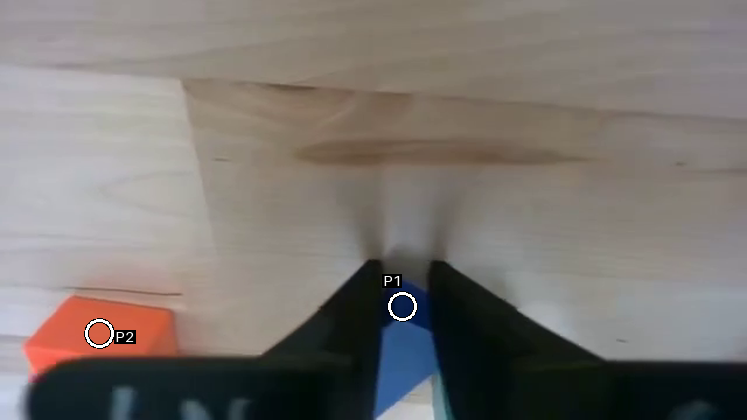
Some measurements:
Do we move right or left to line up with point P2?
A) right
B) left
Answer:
B) left
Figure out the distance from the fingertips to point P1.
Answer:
0.6 inches
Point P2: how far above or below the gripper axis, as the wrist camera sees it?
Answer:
Down 0.6 inches
